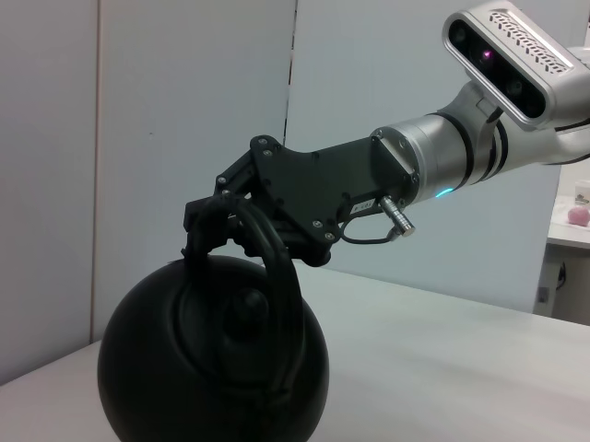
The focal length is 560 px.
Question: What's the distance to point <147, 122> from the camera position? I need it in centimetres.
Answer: Point <147, 122> is at a depth of 59.4 centimetres.

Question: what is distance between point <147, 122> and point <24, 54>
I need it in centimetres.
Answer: Taking depth into account, point <147, 122> and point <24, 54> are 15.9 centimetres apart.

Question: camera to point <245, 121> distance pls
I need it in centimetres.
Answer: Along the camera's viewing axis, point <245, 121> is 77.8 centimetres out.

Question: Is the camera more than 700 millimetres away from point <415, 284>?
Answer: yep

